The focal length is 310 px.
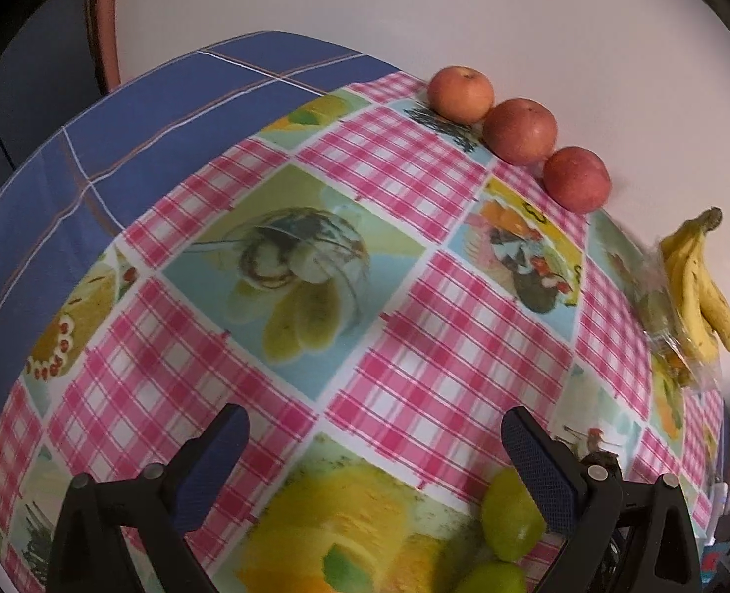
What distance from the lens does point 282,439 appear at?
0.119 m

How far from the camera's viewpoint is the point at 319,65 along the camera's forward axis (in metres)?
0.280

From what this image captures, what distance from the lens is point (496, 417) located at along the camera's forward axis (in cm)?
14.4

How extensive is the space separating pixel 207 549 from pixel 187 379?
0.082m

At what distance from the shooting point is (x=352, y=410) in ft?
0.432

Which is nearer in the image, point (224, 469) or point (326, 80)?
point (224, 469)

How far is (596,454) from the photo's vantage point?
5.35 inches

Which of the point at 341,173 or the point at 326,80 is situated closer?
the point at 341,173

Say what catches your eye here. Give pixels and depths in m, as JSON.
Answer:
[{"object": "blue cloth", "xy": [144, 132], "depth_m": 0.185}, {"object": "checked tablecloth", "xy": [417, 315], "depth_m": 0.159}]

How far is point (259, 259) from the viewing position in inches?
6.09

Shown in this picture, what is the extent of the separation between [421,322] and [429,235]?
0.193 feet

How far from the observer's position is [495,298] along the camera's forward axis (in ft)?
0.572

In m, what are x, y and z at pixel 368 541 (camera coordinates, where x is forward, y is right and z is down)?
(0.105, 0.001, 0.110)

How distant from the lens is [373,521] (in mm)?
110

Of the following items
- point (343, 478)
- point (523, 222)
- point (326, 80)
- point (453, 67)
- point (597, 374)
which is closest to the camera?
point (343, 478)

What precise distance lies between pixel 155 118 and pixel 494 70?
360 millimetres

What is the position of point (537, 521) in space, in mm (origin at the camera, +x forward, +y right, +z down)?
(92, 78, 100)

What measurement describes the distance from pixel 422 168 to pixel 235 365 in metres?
0.183
